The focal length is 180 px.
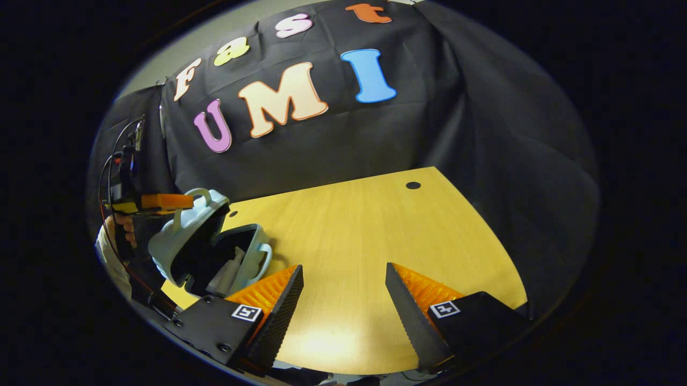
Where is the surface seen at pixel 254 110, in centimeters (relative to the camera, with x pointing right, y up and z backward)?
(-42.9, 47.4, -64.4)

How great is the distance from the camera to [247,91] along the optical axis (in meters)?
0.583

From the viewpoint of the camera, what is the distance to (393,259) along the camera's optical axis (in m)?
0.367

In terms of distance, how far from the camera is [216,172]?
32.55 inches

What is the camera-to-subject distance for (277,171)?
2.683 ft

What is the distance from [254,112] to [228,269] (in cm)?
76.0

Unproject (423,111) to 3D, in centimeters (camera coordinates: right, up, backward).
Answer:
(35.0, 42.8, -60.9)

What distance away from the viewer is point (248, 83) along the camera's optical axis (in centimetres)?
56.2

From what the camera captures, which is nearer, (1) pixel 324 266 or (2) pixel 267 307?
(2) pixel 267 307

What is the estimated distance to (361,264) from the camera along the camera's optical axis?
14.93 inches

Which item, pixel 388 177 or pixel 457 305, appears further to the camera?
pixel 388 177

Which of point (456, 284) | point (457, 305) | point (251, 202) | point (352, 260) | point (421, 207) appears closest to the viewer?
point (457, 305)

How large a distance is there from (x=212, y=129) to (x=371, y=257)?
1.030 meters

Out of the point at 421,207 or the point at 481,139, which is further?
the point at 481,139

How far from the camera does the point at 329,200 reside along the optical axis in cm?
68.6

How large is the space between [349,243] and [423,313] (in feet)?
1.292

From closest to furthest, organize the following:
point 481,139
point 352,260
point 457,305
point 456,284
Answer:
point 457,305 < point 456,284 < point 352,260 < point 481,139

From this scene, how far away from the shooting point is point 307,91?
0.603 m

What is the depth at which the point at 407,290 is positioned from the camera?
9.7 cm

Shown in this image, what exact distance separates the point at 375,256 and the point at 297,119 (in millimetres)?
687

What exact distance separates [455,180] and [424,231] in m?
0.566

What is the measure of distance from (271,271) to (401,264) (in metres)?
0.344

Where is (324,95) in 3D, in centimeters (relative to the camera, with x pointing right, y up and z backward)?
(-7.9, 49.6, -61.0)
